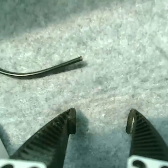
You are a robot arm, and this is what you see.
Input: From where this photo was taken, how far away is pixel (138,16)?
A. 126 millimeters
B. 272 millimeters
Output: A. 126 millimeters
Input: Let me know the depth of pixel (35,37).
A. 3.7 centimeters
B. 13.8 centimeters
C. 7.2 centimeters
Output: B. 13.8 centimeters
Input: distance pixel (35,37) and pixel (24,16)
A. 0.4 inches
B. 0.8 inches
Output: B. 0.8 inches
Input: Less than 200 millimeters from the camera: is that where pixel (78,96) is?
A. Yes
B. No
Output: A. Yes
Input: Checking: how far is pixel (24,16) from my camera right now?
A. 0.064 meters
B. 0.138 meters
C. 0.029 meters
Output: B. 0.138 meters
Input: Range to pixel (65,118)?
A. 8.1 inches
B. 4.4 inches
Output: B. 4.4 inches
